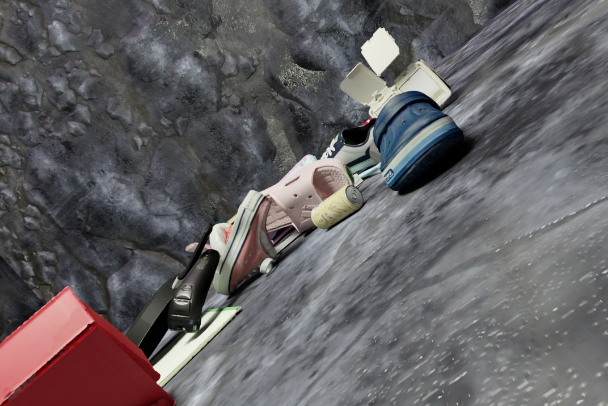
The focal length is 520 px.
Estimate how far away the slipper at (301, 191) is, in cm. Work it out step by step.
Opposite edges: (267, 228), (351, 173)
Physical size across the line of sight ≈ 17.2 cm
Size in the image = sqrt((351 - 267)^2 + (228 - 173)^2) = 100 px
Depth = focal length * physical size / size in the image = 520 * 17.2 / 100 = 89.4 cm
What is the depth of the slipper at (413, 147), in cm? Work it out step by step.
Opposite edges: (383, 177), (455, 122)
Physical size across the line of sight ≈ 11.5 cm
Size in the image = sqrt((455 - 383)^2 + (177 - 122)^2) = 91 px
Depth = focal length * physical size / size in the image = 520 * 11.5 / 91 = 65.7 cm
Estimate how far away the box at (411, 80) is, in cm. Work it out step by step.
Opposite edges: (367, 40), (441, 106)
Physical size across the line of sight ≈ 18.9 cm
Size in the image = sqrt((441 - 367)^2 + (106 - 40)^2) = 99 px
Depth = focal length * physical size / size in the image = 520 * 18.9 / 99 = 99.3 cm
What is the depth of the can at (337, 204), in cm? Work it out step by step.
Opposite edges: (313, 223), (361, 192)
Physical size across the line of sight ≈ 8.3 cm
Size in the image = sqrt((361 - 313)^2 + (223 - 192)^2) = 57 px
Depth = focal length * physical size / size in the image = 520 * 8.3 / 57 = 75.7 cm
